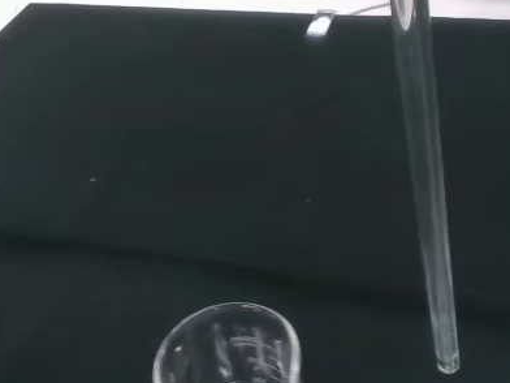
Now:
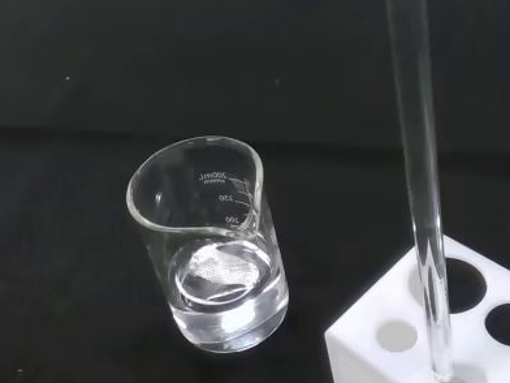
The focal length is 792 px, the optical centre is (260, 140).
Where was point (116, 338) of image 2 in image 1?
out of view
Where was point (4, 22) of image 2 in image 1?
[30, 108]
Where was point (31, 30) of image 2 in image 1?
[58, 119]
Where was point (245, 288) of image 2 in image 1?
out of view
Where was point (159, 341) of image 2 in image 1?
out of view
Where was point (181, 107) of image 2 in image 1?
[207, 223]
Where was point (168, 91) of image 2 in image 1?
[195, 203]
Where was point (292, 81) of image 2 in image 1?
[323, 202]
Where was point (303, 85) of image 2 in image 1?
[335, 208]
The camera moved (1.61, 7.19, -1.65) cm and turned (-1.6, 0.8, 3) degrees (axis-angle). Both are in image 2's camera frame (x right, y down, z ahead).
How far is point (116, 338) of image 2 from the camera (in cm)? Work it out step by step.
Same point in image 1: out of view, so can't triangulate
Depth by eye ~ 44.4 cm
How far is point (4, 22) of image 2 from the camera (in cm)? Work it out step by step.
Same point in image 1: (30, 108)
Lens distortion: small
With the camera's turn undone = (30, 108) rotated by (1.6, -0.8, -3) degrees = (16, 98)
Disparity in y = 98 - 22 = 76 px
Pixels from centre = 98 - 140 = -42 px
Depth = (focal length * move down - pixels from centre * move ahead) / disparity = (792 * 7.19 - (-42) * (-1.65)) / 76 = (5694.48 - 69.3) / 76 = 5625.18 / 76 = 74.0 cm
